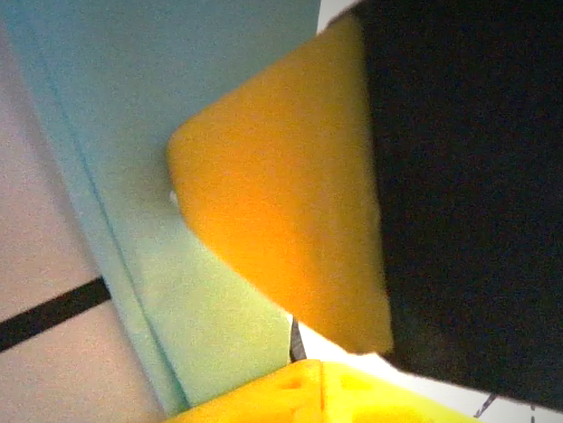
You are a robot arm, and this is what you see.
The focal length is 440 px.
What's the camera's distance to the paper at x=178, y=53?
Its depth is about 6.7 cm.
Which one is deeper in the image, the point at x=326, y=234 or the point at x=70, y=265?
That would be the point at x=70, y=265.
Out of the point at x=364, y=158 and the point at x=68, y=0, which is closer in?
The nearer one is the point at x=364, y=158.
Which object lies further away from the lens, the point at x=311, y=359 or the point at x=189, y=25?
The point at x=311, y=359 is the farther one.
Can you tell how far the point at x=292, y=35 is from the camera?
Approximately 7.8 cm.
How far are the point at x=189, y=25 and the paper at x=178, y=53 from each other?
Around 0.5 cm, point to point.
